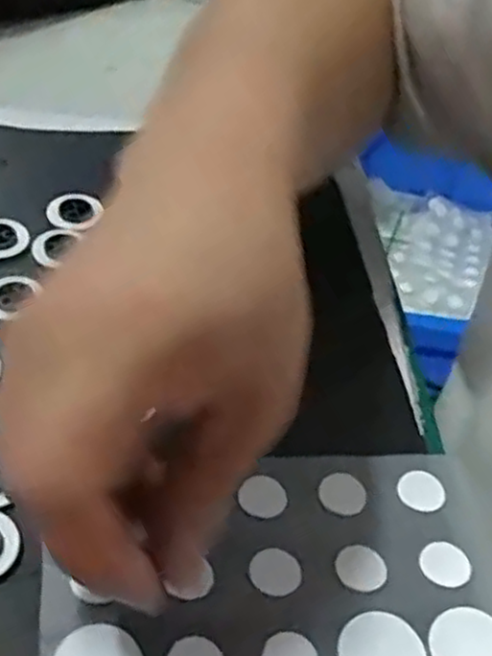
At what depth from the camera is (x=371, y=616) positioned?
0.778 feet

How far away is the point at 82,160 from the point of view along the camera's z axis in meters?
0.42

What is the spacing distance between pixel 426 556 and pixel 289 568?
51 millimetres

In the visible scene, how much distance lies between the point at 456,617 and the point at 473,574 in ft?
0.06

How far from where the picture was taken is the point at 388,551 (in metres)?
0.26

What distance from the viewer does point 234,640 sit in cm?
22.5

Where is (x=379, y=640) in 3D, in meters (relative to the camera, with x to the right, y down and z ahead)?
(0.044, 0.104, 0.232)

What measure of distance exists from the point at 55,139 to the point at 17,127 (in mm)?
25

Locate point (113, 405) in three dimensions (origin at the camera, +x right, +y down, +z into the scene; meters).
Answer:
(-0.030, 0.018, 0.158)

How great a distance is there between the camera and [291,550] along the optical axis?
25.1 cm

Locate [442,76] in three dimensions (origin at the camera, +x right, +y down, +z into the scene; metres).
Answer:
(0.080, -0.102, 0.328)

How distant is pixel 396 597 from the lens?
0.803ft

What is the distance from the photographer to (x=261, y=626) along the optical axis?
0.23 m

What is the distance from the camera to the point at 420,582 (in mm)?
250

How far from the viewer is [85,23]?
0.54 meters
